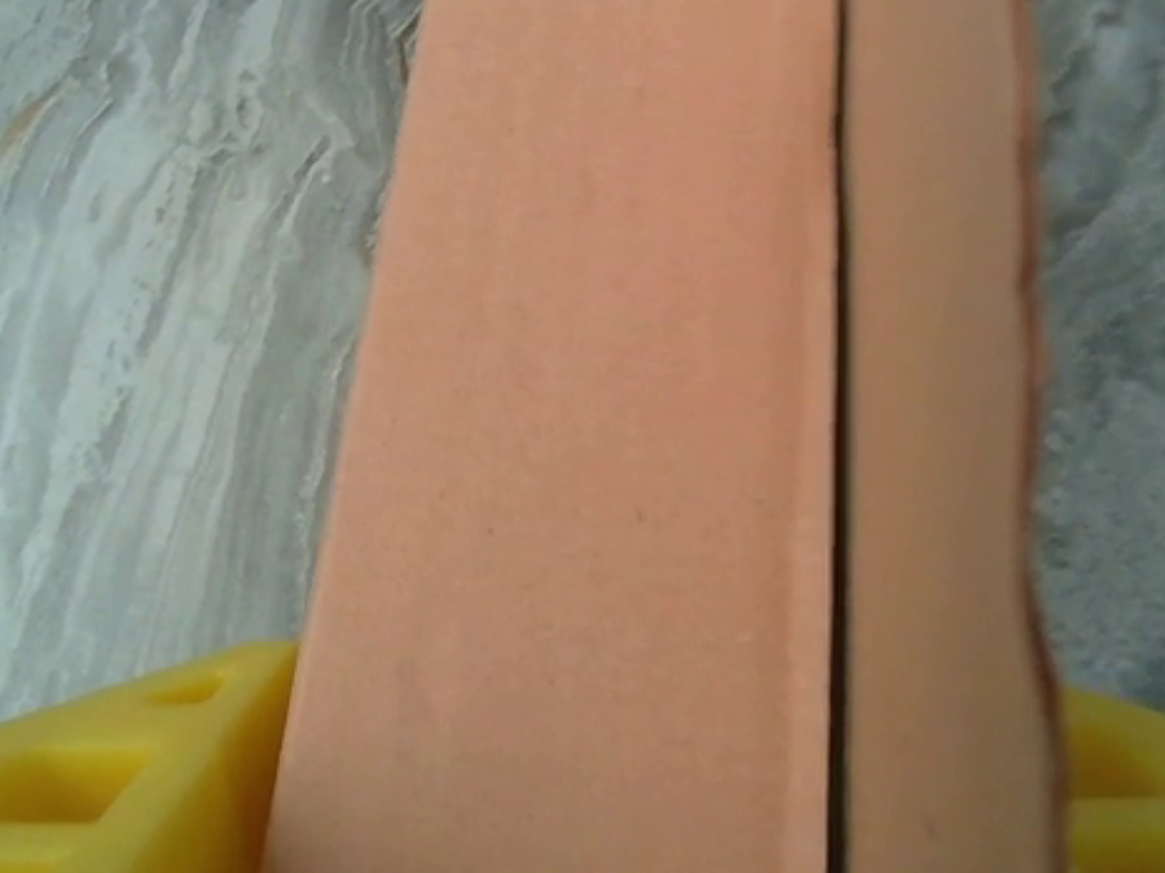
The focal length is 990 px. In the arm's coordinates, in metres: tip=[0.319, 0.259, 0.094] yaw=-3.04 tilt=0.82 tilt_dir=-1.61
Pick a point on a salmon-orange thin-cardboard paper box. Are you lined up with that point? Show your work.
Salmon-orange thin-cardboard paper box: pixel (673, 630)
Spot straight below the gripper: (550, 677)
Offset right in the image: about 0.004 m
Offset up in the image: about 0.003 m
Image right, in the arm's axes = (cos(yaw), sin(yaw)) = (cos(-3.04), sin(-3.04)) = (-0.995, -0.101)
Image up, in the arm's axes = (-sin(yaw), cos(yaw)) = (0.101, -0.995)
Move = offset right * image right + offset up * image up = 0.004 * (-0.995, -0.101) + 0.003 * (0.101, -0.995) = (-0.004, -0.003) m
New position = tip + move = (0.319, 0.259) + (-0.004, -0.003) = (0.315, 0.256) m
Distance to move = sqrt((-0.004)^2 + (-0.003)^2) = 0.005 m
Lined up (within 0.02 m)? 0.005 < 0.02, so yes
